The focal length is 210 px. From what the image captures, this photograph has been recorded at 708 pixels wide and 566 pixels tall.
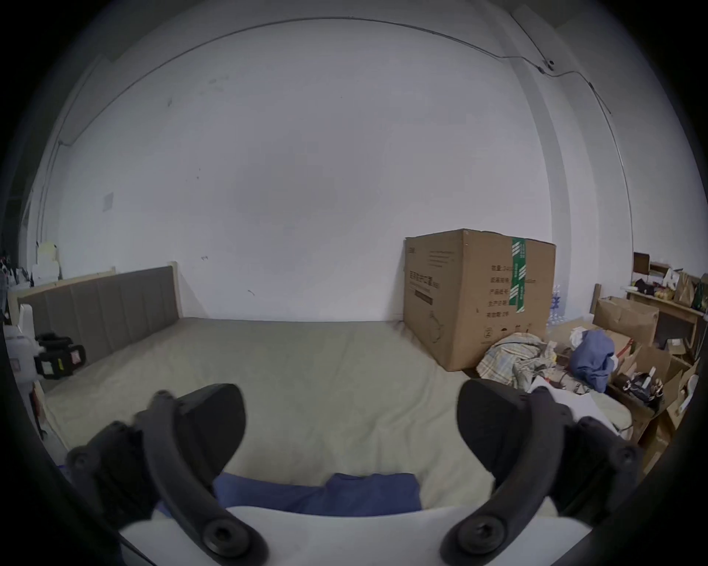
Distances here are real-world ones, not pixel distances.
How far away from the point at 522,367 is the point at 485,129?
1531 millimetres

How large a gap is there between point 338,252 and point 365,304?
33.9cm

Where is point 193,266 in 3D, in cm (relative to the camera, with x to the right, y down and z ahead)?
(-105.0, -11.1, 110.7)

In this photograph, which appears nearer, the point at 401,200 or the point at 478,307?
the point at 478,307

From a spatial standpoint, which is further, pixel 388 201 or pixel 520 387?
pixel 388 201

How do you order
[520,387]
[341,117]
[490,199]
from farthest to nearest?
[490,199]
[341,117]
[520,387]

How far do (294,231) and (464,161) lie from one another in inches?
45.83

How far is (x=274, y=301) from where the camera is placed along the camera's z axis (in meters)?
1.178

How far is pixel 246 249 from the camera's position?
1.121 meters

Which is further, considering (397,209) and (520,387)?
(397,209)

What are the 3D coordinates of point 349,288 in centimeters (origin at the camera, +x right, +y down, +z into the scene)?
(-2.6, 2.7, 119.4)

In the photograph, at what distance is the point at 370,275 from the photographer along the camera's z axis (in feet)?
3.903

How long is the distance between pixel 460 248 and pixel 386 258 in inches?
23.33

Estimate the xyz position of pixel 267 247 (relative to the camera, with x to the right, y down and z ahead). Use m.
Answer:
(-0.495, -0.208, 1.128)

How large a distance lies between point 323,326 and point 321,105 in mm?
1356

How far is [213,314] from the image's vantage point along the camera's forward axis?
1162mm

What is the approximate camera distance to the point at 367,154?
106.4 centimetres

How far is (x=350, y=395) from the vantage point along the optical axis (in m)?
0.544

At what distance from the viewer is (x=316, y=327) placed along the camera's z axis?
1087 mm

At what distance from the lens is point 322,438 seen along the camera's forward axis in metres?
0.382

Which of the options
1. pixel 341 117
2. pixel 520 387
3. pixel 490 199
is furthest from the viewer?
pixel 490 199

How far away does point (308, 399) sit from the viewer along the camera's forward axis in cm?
51.9

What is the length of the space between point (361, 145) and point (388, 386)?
1.215 m
